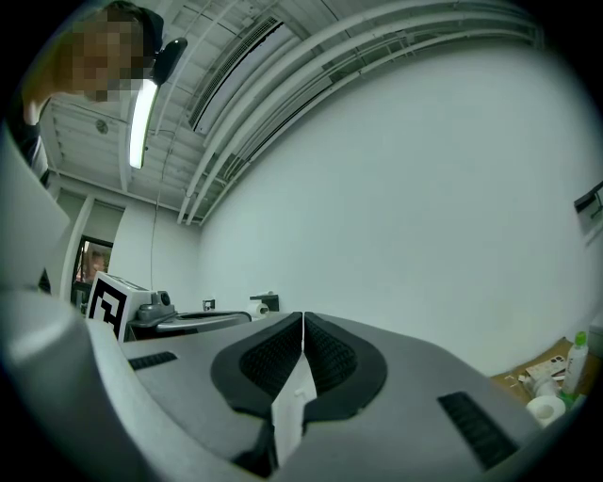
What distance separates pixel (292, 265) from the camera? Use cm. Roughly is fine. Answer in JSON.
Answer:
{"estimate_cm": 77}
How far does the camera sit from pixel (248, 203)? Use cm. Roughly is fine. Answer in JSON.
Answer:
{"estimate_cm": 130}
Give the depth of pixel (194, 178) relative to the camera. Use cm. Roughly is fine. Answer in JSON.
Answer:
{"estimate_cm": 146}
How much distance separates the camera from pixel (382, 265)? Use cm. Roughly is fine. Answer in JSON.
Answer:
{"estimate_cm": 49}
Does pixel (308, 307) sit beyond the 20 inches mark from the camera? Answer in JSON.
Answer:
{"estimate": true}
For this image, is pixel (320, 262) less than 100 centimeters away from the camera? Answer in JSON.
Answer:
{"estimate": true}
